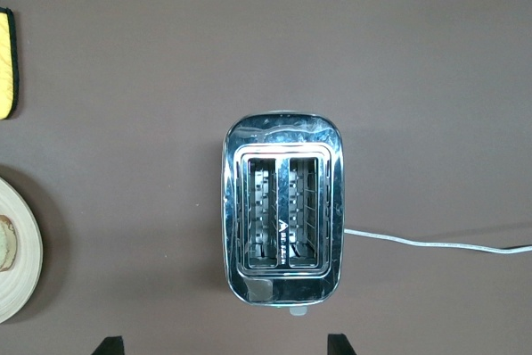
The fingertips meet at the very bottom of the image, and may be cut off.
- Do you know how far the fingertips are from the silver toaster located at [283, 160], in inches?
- 11.7 in.
